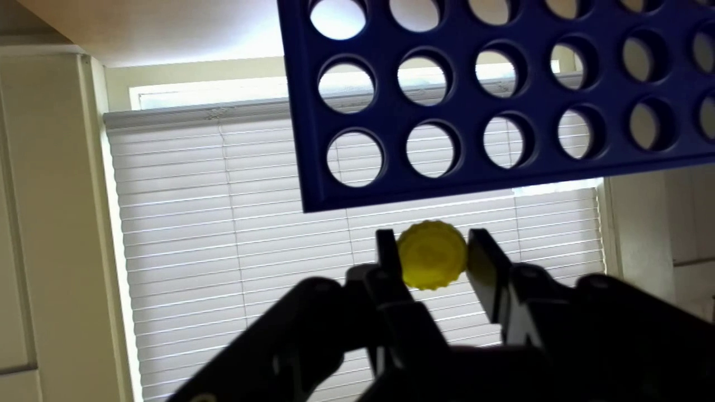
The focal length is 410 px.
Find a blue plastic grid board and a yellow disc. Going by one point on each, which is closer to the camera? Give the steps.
Blue plastic grid board: at (663, 27), depth ~ 18.9 cm
Yellow disc: at (430, 243), depth ~ 16.9 cm
Comparison: 16.9 < 18.9
Closer to the camera: yellow disc
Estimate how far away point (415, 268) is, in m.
0.168
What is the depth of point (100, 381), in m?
0.635
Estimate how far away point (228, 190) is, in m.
0.682
